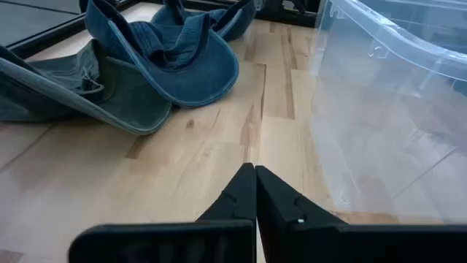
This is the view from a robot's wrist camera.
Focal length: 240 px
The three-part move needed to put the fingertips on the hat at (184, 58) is 0.054m left, 0.047m up and 0.112m forward.
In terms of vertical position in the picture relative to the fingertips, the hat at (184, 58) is further up.
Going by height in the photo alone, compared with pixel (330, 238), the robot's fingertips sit higher.
